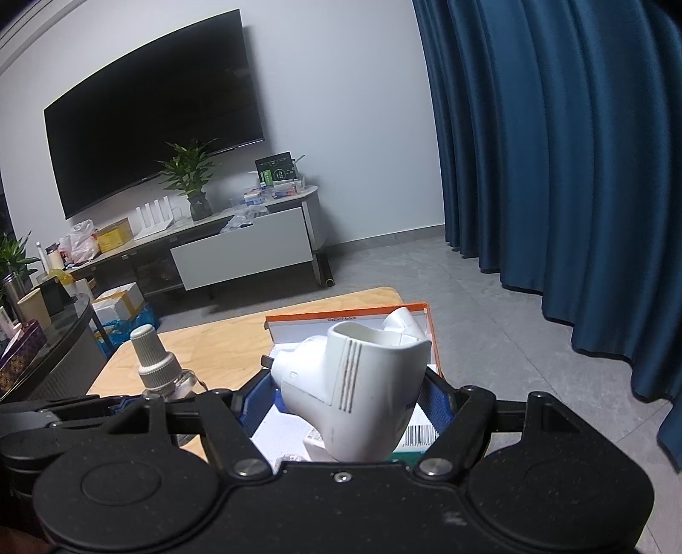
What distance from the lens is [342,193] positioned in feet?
5.46

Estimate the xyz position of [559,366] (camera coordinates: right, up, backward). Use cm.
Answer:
(63.7, -19.7, -77.5)

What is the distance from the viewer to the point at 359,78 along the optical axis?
1356mm

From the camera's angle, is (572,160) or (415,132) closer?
(572,160)

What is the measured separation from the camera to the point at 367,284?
1.46 meters

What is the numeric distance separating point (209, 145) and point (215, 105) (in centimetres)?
21.6

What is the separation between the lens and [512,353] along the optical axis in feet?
2.89

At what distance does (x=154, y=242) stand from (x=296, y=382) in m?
1.51

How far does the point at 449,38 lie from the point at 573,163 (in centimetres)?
85.7

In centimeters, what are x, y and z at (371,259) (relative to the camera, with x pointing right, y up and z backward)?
(14.5, 21.5, -168.7)

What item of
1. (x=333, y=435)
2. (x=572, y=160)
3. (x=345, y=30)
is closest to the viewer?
(x=333, y=435)

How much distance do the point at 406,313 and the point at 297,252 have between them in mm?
991

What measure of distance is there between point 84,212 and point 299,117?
144.9 cm

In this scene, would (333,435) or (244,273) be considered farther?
(244,273)

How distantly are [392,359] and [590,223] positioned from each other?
0.95 meters

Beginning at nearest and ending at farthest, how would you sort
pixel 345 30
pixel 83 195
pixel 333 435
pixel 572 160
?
1. pixel 333 435
2. pixel 572 160
3. pixel 345 30
4. pixel 83 195

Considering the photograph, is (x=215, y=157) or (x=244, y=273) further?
(x=215, y=157)

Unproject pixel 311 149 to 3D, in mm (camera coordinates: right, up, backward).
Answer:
(-174, 789, -1533)

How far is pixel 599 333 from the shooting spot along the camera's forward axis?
0.72 meters

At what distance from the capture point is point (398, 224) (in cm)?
177.5

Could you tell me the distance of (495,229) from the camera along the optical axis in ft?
4.08

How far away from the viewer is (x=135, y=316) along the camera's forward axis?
1.27m

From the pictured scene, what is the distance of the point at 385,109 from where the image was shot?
4.748ft
